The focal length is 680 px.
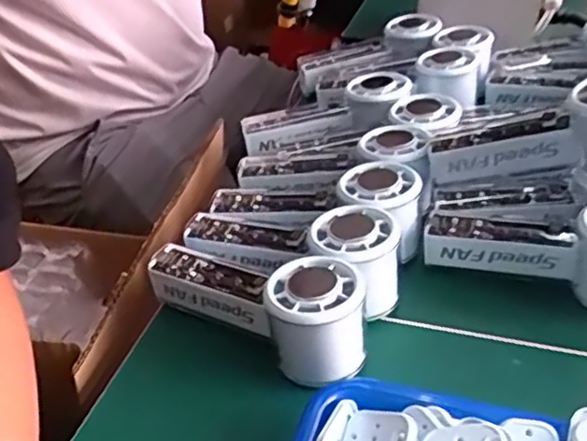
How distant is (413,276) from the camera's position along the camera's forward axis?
19.28 inches

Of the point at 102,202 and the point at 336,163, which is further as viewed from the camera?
the point at 102,202

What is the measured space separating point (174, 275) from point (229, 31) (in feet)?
7.881

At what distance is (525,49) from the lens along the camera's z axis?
684 millimetres

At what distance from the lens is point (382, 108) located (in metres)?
0.588

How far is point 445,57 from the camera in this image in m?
0.644

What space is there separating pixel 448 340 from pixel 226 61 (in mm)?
835

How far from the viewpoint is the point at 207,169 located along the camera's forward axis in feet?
2.111

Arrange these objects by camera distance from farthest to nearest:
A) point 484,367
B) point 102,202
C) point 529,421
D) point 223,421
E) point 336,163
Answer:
point 102,202 > point 336,163 > point 484,367 > point 223,421 > point 529,421

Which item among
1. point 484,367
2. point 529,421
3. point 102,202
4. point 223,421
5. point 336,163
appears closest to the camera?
point 529,421

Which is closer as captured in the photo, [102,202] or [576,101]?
[576,101]

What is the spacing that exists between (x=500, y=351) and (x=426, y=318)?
5.0cm

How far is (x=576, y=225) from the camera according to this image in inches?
17.33

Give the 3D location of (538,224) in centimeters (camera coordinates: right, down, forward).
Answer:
(16.4, 0.3, 46.5)

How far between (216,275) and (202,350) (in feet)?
0.168

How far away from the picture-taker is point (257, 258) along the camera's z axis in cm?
45.4

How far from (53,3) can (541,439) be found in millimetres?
739

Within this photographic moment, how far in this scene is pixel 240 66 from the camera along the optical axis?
3.826 ft

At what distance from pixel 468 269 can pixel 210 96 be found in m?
0.749

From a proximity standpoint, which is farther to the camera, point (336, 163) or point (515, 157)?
point (336, 163)

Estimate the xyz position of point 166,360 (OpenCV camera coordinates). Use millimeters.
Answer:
(-82, 91, 436)

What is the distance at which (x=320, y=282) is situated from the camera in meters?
0.393

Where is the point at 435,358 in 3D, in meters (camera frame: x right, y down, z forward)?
(0.095, 0.092, 0.456)
